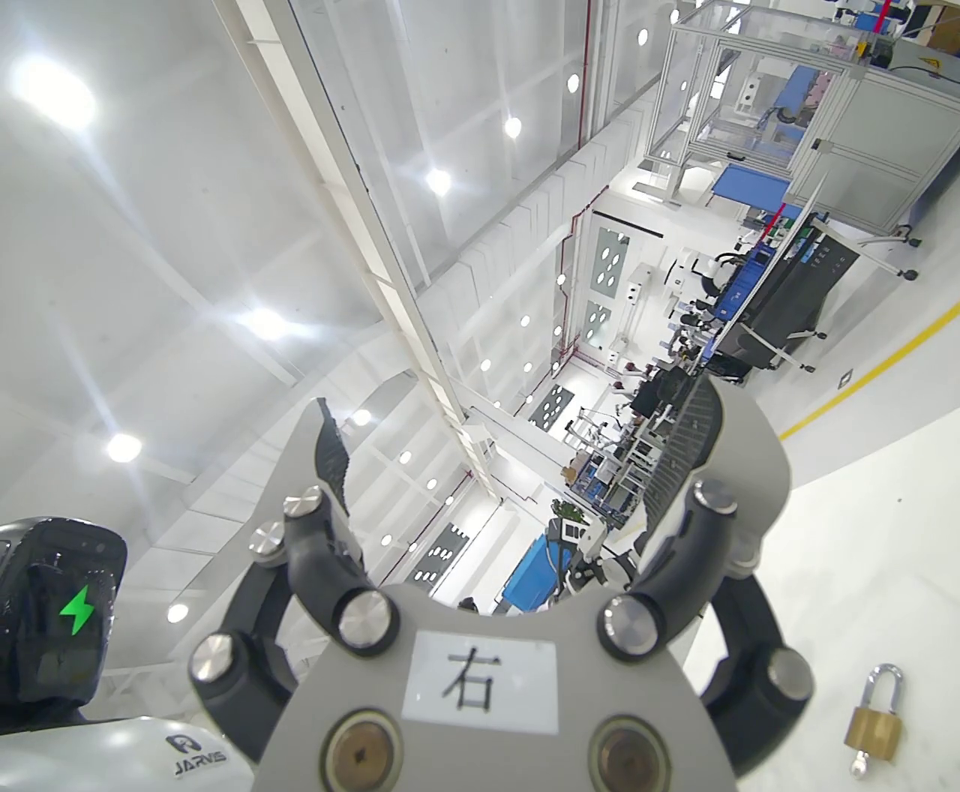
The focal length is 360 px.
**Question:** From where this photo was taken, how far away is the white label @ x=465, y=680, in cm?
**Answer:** 6.3

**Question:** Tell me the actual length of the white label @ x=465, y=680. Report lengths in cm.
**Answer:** 2.7

